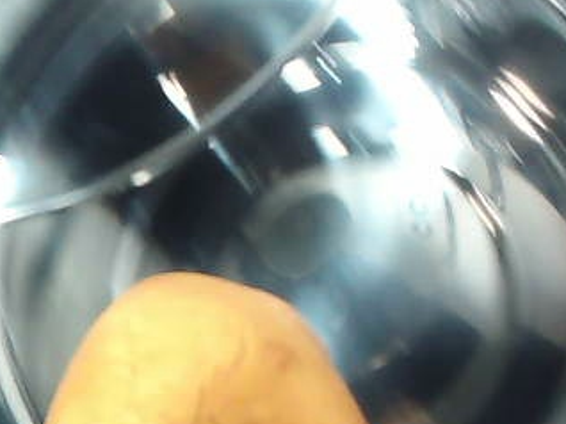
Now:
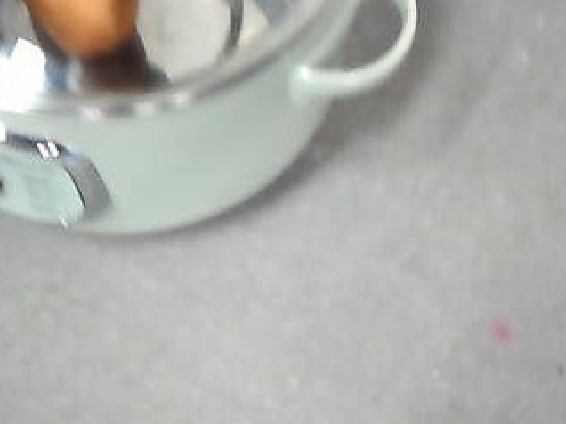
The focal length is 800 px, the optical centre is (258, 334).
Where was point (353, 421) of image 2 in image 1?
out of view
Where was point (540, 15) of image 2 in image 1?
out of view
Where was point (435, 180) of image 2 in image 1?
out of view
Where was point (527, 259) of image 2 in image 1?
out of view
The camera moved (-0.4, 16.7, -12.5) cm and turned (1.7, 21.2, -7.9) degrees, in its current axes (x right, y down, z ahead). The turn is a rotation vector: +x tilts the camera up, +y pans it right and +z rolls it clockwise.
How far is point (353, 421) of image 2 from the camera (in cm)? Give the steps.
Match in image 1: out of view, so can't triangulate
Depth ≈ 42.6 cm
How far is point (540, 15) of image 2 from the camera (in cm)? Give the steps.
Match in image 1: out of view, so can't triangulate
Depth ≈ 50.0 cm
